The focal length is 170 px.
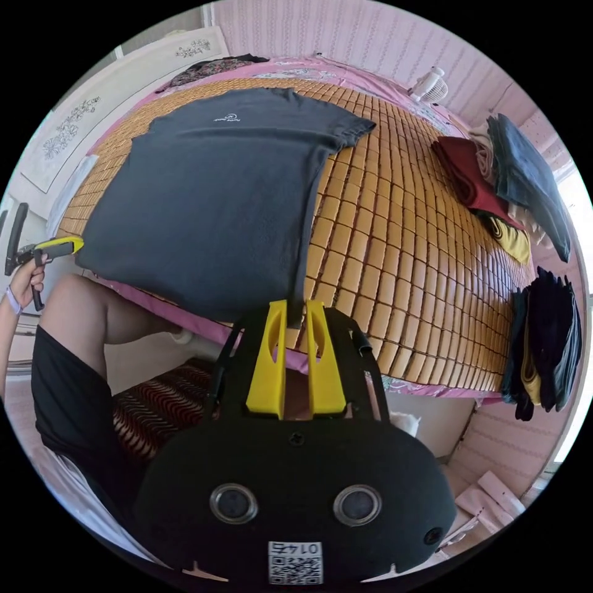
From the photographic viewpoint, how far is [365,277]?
215mm

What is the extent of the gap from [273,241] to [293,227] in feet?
0.104

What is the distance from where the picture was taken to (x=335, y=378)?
68 millimetres

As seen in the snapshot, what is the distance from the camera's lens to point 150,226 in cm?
19.5

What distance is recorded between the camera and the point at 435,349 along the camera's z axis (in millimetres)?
211

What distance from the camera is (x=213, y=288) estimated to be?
19.5 cm

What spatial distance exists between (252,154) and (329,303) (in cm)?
27.4

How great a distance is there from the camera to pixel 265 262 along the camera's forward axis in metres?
0.198

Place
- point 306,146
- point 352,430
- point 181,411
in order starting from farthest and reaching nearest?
point 181,411 > point 306,146 > point 352,430

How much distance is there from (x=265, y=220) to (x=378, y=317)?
19.1cm

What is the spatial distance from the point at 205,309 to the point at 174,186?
0.220 meters

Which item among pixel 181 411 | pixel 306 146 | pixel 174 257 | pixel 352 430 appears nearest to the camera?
pixel 352 430

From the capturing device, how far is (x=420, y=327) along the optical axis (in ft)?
0.702

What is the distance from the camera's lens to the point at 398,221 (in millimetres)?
232

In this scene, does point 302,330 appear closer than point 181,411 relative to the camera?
Yes

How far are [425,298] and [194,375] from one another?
67.4cm

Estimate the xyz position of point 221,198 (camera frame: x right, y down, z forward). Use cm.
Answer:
(-10.9, -14.7, 20.7)

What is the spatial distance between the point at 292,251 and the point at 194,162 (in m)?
0.260

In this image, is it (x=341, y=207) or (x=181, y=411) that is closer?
(x=341, y=207)

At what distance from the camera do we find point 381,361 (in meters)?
0.204

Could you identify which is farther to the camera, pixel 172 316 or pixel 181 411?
pixel 181 411

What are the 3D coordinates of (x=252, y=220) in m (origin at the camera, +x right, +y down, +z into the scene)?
(-0.058, -0.105, 0.204)

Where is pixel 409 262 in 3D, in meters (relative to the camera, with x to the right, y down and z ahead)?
(0.166, -0.060, 0.224)
